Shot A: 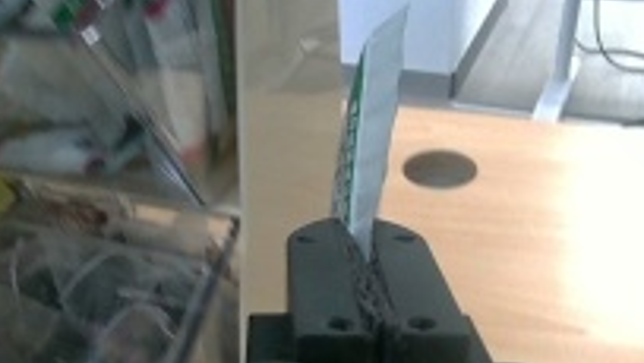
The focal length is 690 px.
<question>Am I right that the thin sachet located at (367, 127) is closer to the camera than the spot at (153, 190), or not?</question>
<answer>Yes</answer>
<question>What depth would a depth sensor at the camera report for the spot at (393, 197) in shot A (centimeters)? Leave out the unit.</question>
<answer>44.9</answer>
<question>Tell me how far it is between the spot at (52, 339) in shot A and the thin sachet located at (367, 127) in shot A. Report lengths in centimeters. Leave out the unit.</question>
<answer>19.4</answer>
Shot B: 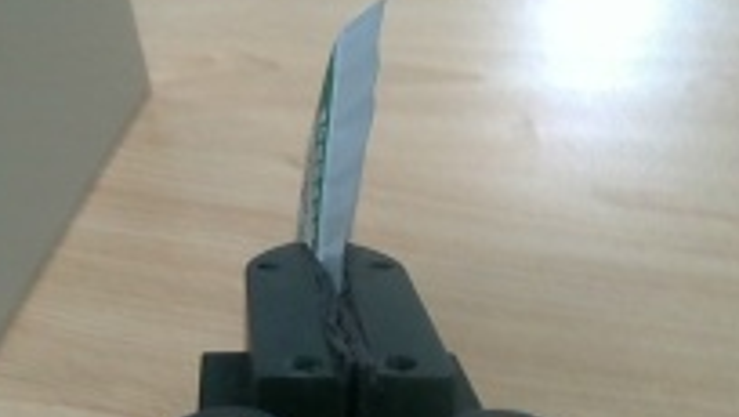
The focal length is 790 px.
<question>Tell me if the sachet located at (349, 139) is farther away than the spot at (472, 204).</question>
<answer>No</answer>
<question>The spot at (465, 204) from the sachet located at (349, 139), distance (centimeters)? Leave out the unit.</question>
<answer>12.0</answer>
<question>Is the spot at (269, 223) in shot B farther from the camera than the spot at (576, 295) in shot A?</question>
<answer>No</answer>
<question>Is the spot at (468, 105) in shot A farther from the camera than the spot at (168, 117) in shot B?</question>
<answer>Yes</answer>
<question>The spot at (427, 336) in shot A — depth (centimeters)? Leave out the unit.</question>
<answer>7.8</answer>
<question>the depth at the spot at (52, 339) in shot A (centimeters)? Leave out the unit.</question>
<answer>26.0</answer>
